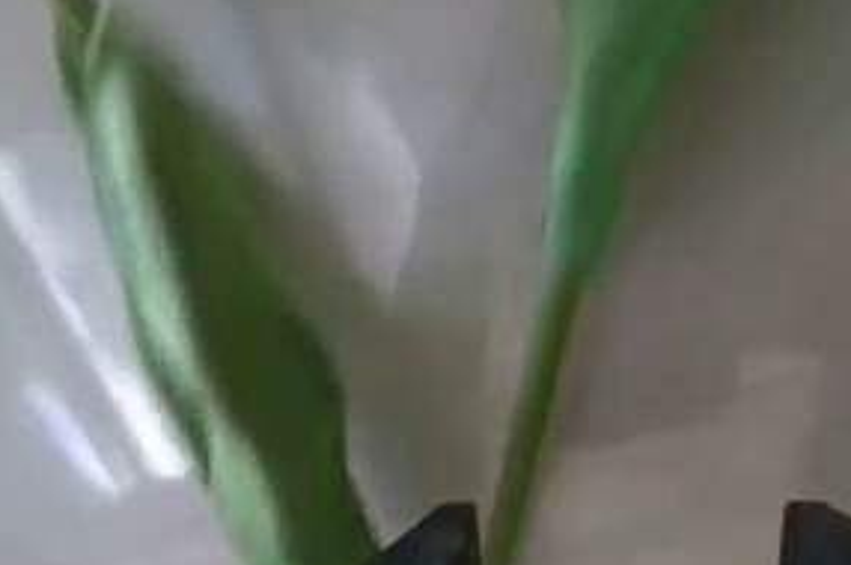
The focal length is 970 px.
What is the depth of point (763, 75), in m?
0.10
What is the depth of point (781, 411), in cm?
11.1
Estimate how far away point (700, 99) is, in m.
0.10
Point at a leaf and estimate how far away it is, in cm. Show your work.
Position in the image: (233, 358)
Opposite edges: (122, 283), (265, 231)
Span in pixels = sqrt((265 - 122)**2 + (283 - 231)**2) = 152 px
Real span ~ 1.8 cm
Depth = focal length * real span / span in pixels = 970 * 1.8 / 152 = 11.5 cm
